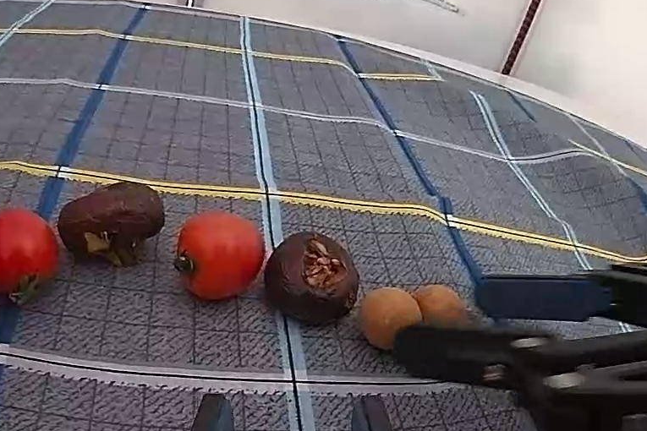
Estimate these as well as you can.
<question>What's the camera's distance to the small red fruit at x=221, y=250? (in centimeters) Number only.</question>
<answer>18.0</answer>
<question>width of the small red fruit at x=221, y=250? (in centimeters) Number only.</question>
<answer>3.1</answer>
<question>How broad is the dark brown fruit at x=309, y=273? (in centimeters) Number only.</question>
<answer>3.6</answer>
